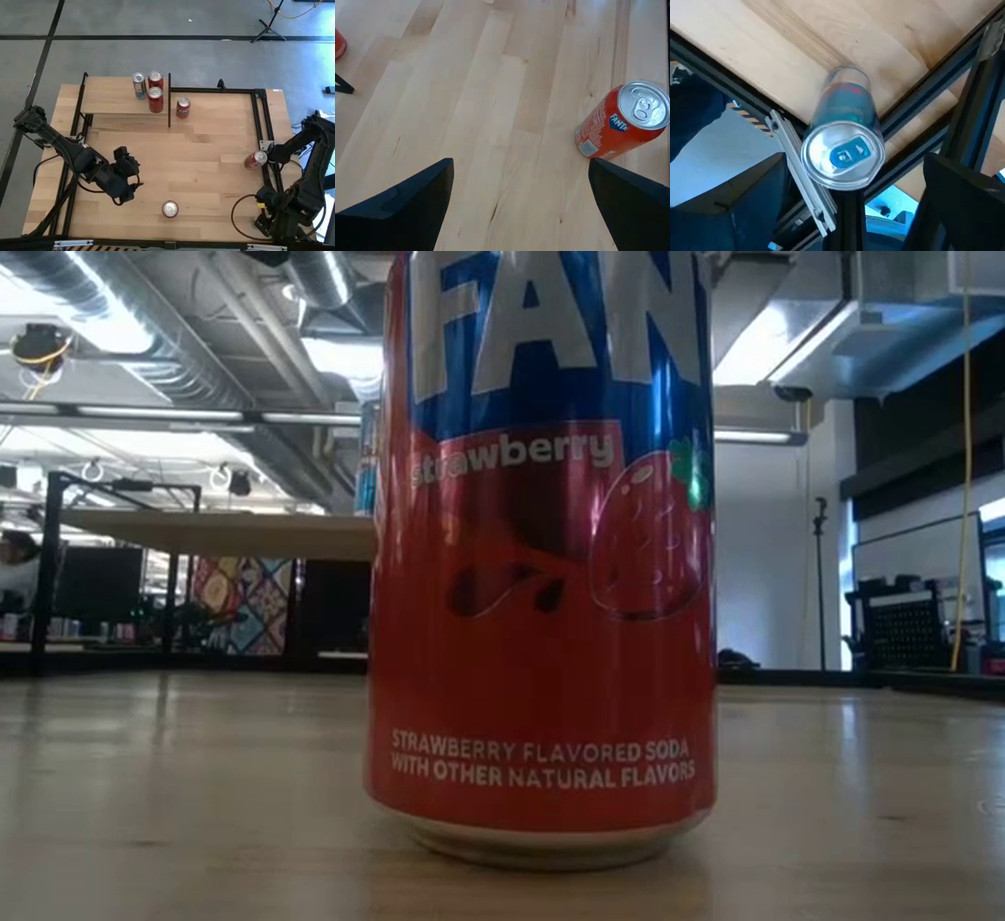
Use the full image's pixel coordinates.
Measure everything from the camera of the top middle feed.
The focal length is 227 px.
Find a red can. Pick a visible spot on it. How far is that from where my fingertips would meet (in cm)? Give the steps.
Where the fingertips would meet: pixel (519, 167), depth ≈ 11.0 cm
Red can: pixel (624, 120), depth ≈ 21.8 cm
Forward = object depth - fingertip depth = 21.8 - 11.0 = 10.8 cm
Right of the fingertips ≈ 11.3 cm
Down from the fingertips ≈ -2.6 cm
Distance = √(forward² + right² + down²) = √(10.8² + 11.3² + (-2.6)²) = 15.8 cm
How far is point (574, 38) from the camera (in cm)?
40.4
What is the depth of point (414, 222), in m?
0.069
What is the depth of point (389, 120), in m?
0.349
